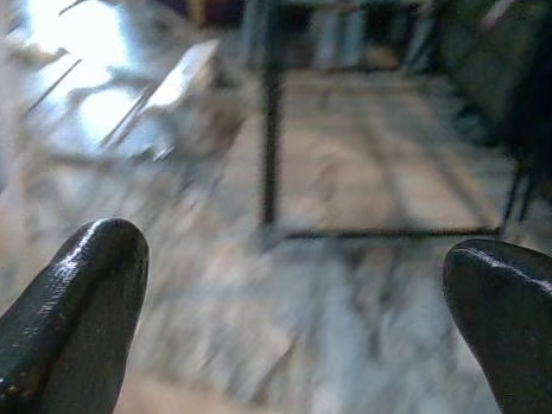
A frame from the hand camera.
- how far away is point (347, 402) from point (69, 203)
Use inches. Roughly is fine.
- My estimate is 29 inches.
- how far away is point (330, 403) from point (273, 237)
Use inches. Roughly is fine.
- My estimate is 14 inches.
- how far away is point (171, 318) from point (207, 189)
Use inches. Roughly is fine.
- My estimate is 15 inches.
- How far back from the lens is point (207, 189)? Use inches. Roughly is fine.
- About 47 inches.
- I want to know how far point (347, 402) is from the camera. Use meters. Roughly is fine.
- Roughly 0.83 meters.
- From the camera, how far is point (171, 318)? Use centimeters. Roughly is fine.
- 92 centimeters, roughly.
